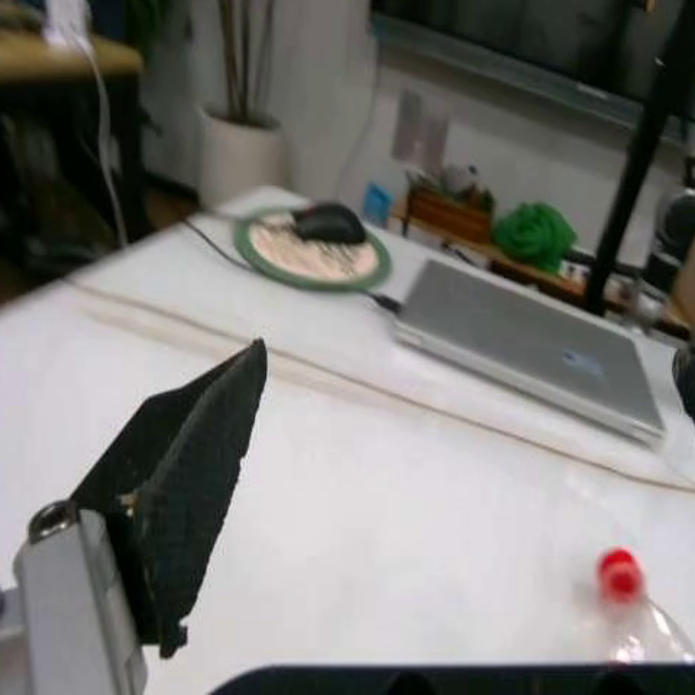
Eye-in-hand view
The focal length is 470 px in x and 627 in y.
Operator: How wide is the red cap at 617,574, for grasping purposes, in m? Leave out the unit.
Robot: 0.029
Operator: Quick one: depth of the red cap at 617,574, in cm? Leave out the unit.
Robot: 33.1
